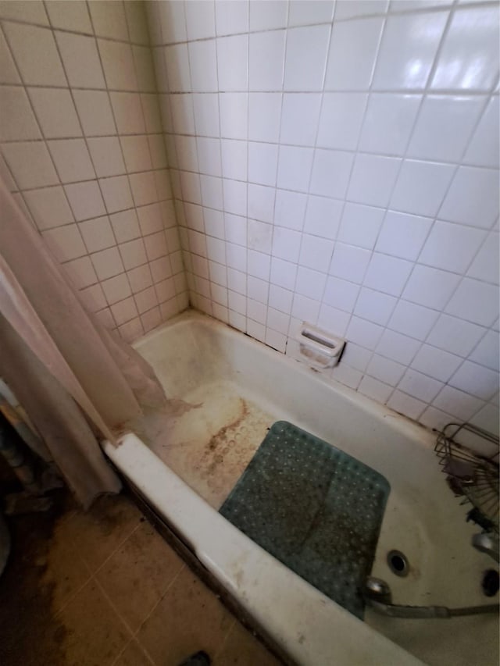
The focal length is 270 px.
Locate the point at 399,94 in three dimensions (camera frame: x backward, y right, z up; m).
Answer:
(-0.59, 0.33, 0.53)

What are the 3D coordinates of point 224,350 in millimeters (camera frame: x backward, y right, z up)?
(-1416, -134, -91)

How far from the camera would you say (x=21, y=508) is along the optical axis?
1082mm

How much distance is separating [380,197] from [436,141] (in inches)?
5.9

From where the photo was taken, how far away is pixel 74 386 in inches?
30.2

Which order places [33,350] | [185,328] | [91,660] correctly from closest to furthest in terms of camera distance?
[33,350] → [91,660] → [185,328]

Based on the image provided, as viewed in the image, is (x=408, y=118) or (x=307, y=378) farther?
(x=307, y=378)

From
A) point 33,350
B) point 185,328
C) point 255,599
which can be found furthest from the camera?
point 185,328

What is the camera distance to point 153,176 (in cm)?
106

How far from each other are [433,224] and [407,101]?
275mm

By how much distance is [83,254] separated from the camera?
96 cm

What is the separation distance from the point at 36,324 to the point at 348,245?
88cm

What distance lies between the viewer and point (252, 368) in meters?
1.36

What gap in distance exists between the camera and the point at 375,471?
112cm

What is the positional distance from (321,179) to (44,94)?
789 mm

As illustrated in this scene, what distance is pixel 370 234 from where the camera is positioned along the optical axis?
0.77 metres

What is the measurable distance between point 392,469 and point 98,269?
1381 mm

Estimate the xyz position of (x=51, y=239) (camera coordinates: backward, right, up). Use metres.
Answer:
(-0.87, -0.64, 0.30)

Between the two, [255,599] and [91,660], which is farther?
[91,660]

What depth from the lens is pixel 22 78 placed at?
68 centimetres

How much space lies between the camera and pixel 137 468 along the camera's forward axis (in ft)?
2.60

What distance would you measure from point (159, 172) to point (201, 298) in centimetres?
58

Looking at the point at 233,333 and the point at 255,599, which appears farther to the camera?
the point at 233,333
